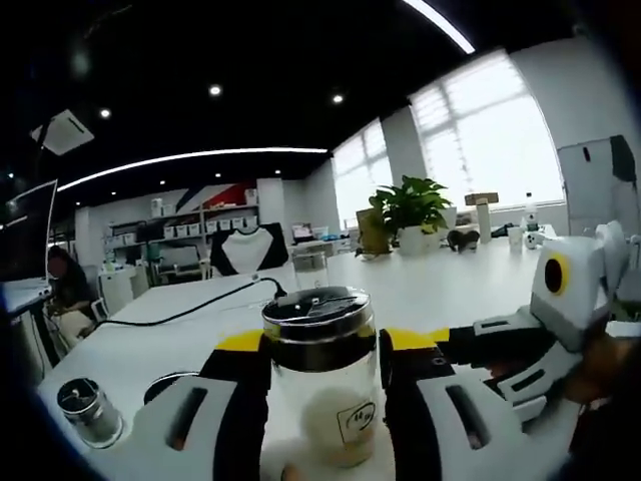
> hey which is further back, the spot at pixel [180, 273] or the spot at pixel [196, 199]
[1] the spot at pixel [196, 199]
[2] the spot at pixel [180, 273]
1
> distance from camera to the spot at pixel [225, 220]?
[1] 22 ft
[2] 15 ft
2
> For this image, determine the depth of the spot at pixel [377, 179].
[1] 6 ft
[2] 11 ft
2
